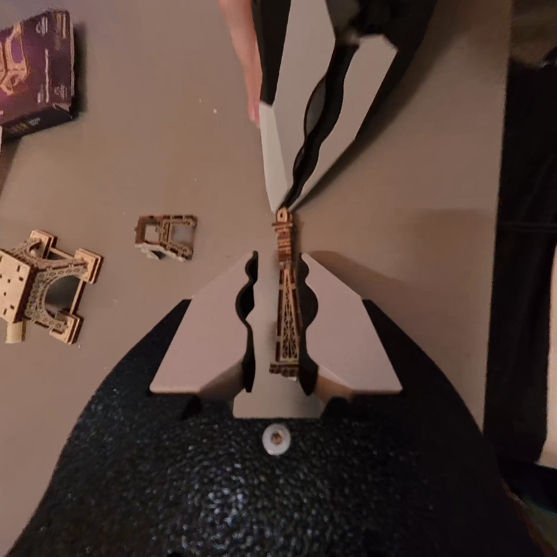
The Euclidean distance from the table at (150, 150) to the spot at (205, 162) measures 5.5 centimetres.
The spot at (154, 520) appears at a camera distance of 4.0 centimetres.
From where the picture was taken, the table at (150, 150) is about 20.3 centimetres away.
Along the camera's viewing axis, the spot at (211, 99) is 19.1 centimetres out.
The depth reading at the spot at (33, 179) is 23.3 centimetres.
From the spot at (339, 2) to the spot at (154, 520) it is 19.5 centimetres.
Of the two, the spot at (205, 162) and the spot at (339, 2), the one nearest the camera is the spot at (339, 2).
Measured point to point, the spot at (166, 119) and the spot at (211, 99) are 4.4 centimetres apart.
